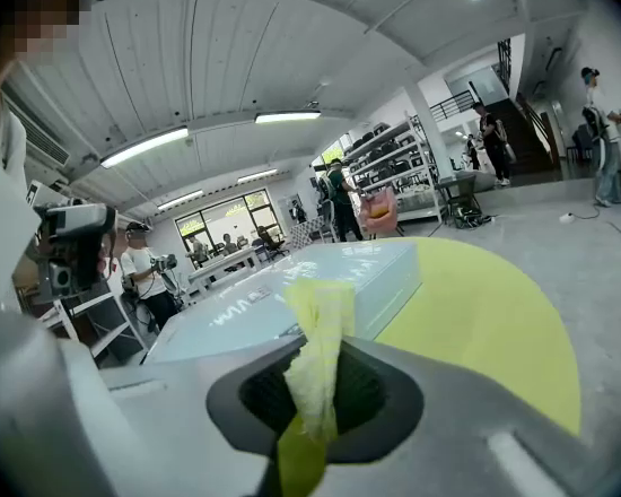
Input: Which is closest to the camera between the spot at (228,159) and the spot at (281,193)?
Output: Comparing how far the spot at (228,159) and the spot at (281,193) are from the camera, the nearer is the spot at (228,159).
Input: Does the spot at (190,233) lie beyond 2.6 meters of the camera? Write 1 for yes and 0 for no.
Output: 1
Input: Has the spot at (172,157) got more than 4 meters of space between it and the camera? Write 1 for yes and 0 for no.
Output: 0
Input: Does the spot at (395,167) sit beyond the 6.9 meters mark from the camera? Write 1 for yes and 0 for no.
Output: 0
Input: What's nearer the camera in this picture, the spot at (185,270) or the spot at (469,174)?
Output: For the spot at (185,270) versus the spot at (469,174), closer to the camera is the spot at (469,174).
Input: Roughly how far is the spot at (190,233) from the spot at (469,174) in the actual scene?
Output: Measured in 3D, the distance from the spot at (190,233) to the spot at (469,174) is 6.72 meters.
